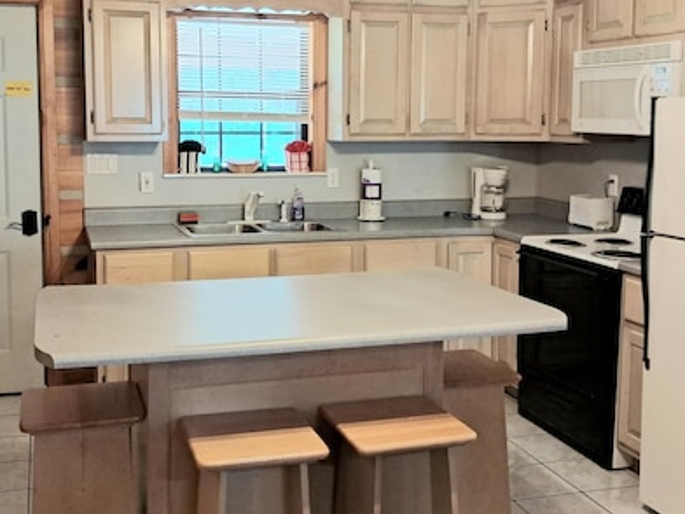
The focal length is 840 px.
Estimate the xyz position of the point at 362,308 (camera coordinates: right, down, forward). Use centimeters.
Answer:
(6, 15, 256)

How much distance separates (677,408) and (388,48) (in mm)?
2337

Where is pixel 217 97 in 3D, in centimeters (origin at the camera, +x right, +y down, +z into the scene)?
(-69, -88, 455)

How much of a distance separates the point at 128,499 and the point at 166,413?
0.28 meters

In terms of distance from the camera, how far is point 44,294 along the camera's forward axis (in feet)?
8.74

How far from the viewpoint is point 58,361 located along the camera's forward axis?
1.98m

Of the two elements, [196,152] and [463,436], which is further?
[196,152]

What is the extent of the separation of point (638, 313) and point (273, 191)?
2092 mm

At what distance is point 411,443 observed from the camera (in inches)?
86.6

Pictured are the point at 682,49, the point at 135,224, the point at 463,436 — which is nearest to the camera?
the point at 463,436

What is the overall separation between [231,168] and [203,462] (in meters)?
2.75

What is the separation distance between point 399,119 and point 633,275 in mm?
1624

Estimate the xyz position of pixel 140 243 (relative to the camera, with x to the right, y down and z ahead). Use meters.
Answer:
(-0.94, -0.06, 3.85)

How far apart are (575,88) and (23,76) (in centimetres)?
277

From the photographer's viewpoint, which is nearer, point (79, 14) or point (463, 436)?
point (463, 436)

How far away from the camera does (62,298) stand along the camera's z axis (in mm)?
2609

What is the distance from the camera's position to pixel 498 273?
4.42 m

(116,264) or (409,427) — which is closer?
(409,427)

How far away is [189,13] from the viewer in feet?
14.3

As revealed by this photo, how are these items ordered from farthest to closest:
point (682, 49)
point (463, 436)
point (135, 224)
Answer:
point (135, 224) > point (682, 49) > point (463, 436)

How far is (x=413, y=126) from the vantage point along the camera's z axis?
4.55m

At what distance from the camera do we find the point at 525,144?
200 inches

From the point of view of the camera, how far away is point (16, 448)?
3694 mm
